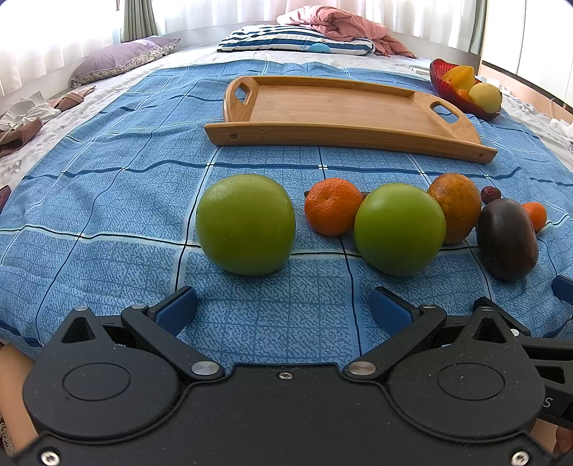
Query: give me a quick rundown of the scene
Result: Several round fruits in green, orange, brown and dark purple sit on a blue striped cloth, with an empty handled tray behind them. Further back there's a red bowl of yellow fruit, a cushion and some folded fabric by a window. Black gripper parts fill the bottom of the frame.
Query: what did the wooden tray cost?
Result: can't tell from the photo
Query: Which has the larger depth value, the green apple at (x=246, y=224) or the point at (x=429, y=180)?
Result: the point at (x=429, y=180)
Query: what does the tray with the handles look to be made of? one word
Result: wood
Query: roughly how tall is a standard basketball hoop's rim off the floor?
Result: about 3.05 m (10 ft)
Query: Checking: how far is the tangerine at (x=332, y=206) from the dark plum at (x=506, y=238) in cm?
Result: 12.4 cm
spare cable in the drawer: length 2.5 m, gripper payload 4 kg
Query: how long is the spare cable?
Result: 2.5 m
